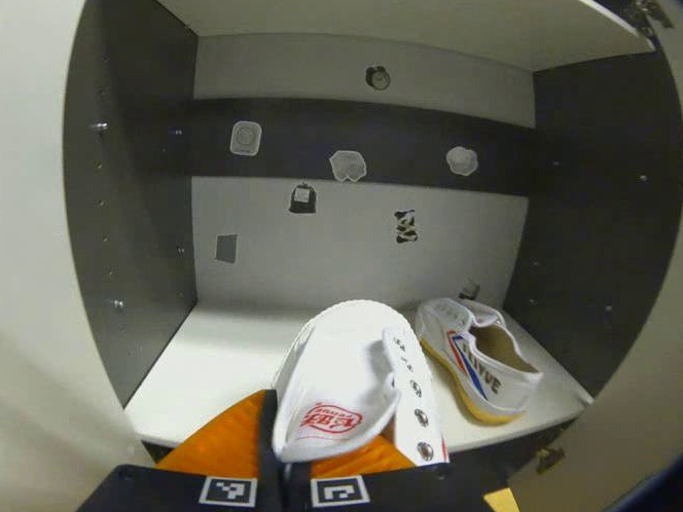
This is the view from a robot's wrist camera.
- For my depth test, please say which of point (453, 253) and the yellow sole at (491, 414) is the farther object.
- Point (453, 253)
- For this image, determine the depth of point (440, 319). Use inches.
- About 14.6 inches
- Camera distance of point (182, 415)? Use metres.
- About 0.241 metres
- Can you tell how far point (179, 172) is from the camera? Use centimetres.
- About 34.6 centimetres
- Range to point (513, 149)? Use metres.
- About 0.420 metres
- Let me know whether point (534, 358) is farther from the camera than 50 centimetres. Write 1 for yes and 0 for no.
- 0
